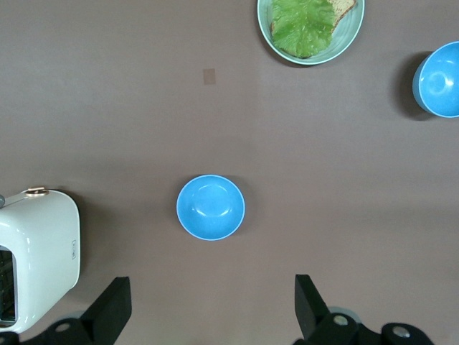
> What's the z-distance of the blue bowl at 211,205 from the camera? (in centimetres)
58.5 centimetres
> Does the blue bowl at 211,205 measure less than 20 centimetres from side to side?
yes
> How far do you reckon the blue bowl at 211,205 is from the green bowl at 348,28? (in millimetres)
440 millimetres
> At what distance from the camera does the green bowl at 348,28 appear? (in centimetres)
53.0 centimetres
